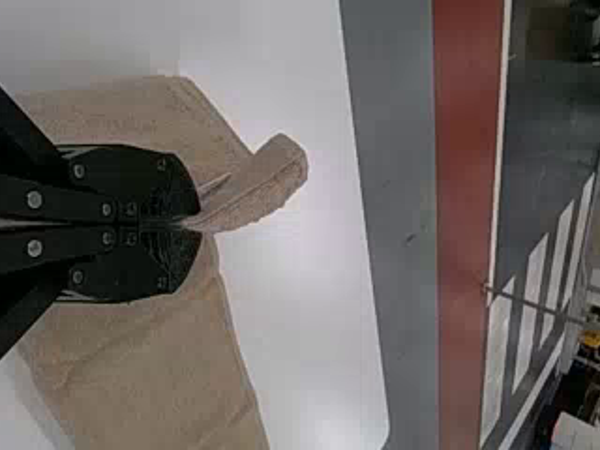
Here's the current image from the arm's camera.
**Would you say point 372,109 sits under 4 m away from the camera? Answer yes or no.**
Yes

**Would you say point 555,265 sits under 10 m away from the camera? Answer yes or no.**
Yes

**Would you say point 488,389 sits under 9 m away from the camera? Answer yes or no.**
Yes

**Would you say point 554,432 sits under 2.8 m away from the camera? Answer yes or no.**
No

**Would you say point 572,374 sits under 4 m away from the camera? Answer yes or no.**
No

**Would you say point 179,30 sits under 0.6 m away from the camera? Answer yes or no.**
Yes

**How far is point 300,30 from me, looking through this camera? No need to be exact.**
Approx. 0.4 m

**How much distance lies between point 372,109 and point 555,265, point to point? No need to be exact.**
Approx. 4.3 m

